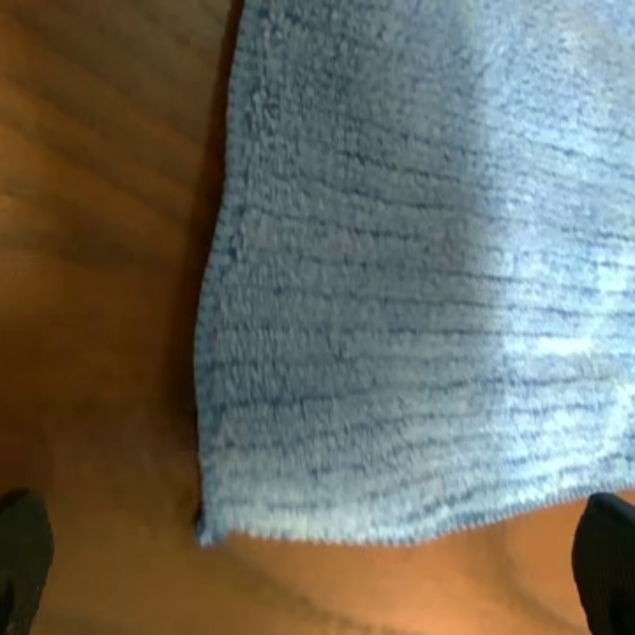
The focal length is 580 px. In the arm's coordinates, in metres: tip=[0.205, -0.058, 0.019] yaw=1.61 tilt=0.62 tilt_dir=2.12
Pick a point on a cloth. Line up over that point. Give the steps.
Cloth: at (540, 182)
Spot straight below the gripper: (225, 457)
Error right in the picture ~ 0.093 m
Error up in the picture ~ 0.060 m
Picture right, in the arm's axes = (cos(yaw), sin(yaw)) = (cos(1.61), sin(1.61)) = (-0.039, 0.999)
Picture up, in the arm's axes = (-sin(yaw), cos(yaw)) = (-0.999, -0.039)
Move = error right * picture right + error up * picture up = 0.093 * (-0.039, 0.999) + 0.060 * (-0.999, -0.039) = (-0.064, 0.091) m
Goal = tip + move = (0.205, -0.058) + (-0.064, 0.091) = (0.141, 0.033) m
Distance to move = sqrt((-0.064)**2 + 0.091**2) = 0.111 m
Lined up before moving (within 0.02 m)? 0.111 >= 0.02, so no
